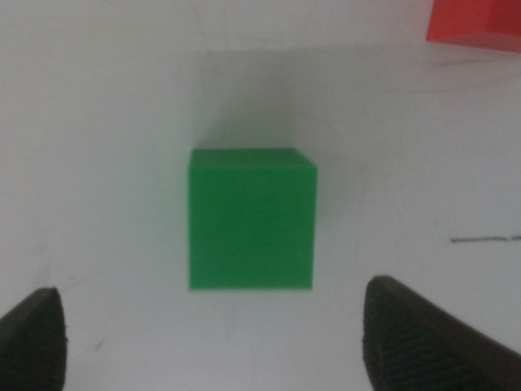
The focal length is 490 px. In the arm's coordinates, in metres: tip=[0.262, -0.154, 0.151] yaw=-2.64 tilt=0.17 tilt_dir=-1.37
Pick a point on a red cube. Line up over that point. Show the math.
Red cube: pixel (496, 21)
Going straight down, the gripper lands at: (204, 240)
Offset right in the picture: about 0.107 m
Offset up in the picture: about 0.078 m
Picture right, in the arm's axes = (cos(yaw), sin(yaw)) = (cos(-2.64), sin(-2.64)) = (-0.877, -0.481)
Picture up, in the arm's axes = (-sin(yaw), cos(yaw)) = (0.481, -0.877)
Move = offset right * picture right + offset up * picture up = 0.107 * (-0.877, -0.481) + 0.078 * (0.481, -0.877) = (-0.056, -0.120) m
New position = tip + move = (0.262, -0.154) + (-0.056, -0.120) = (0.206, -0.274) m
Distance to move = sqrt((-0.056)^2 + (-0.120)^2) = 0.132 m
Lined up already (within 0.02 m)? 0.132 >= 0.02, so no
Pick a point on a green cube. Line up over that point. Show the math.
Green cube: pixel (251, 219)
Going straight down, the gripper lands at: (204, 240)
Offset right in the picture: about 0.017 m
Offset up in the picture: about 0.009 m
Picture right, in the arm's axes = (cos(yaw), sin(yaw)) = (cos(-2.64), sin(-2.64)) = (-0.877, -0.481)
Picture up, in the arm's axes = (-sin(yaw), cos(yaw)) = (0.481, -0.877)
Move = offset right * picture right + offset up * picture up = 0.017 * (-0.877, -0.481) + 0.009 * (0.481, -0.877) = (-0.011, -0.016) m
New position = tip + move = (0.262, -0.154) + (-0.011, -0.016) = (0.251, -0.170) m
Distance to move = sqrt((-0.011)^2 + (-0.016)^2) = 0.019 m
Lined up already (within 0.02 m)? 0.019 < 0.02, so yes
